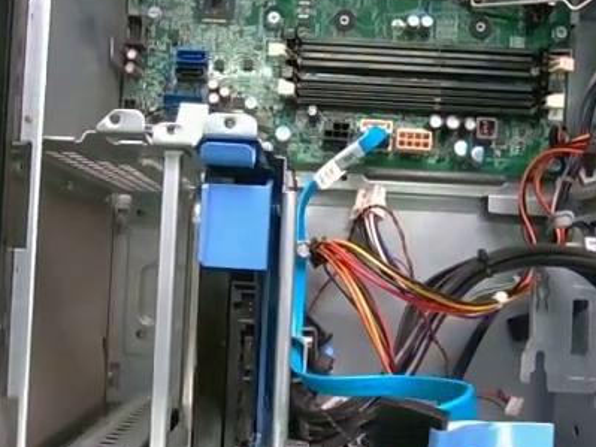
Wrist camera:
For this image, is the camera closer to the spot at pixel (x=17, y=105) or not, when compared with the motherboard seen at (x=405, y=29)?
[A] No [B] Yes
[B]

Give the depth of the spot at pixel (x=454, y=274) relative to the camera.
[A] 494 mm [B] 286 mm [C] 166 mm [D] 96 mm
[B]

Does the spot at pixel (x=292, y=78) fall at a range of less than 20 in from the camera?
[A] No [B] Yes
[B]

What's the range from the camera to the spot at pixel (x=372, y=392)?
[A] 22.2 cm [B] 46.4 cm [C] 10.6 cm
[A]

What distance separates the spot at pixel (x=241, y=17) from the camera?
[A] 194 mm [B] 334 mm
[B]

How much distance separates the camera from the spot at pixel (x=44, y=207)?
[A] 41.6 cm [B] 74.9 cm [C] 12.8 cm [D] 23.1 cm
[D]

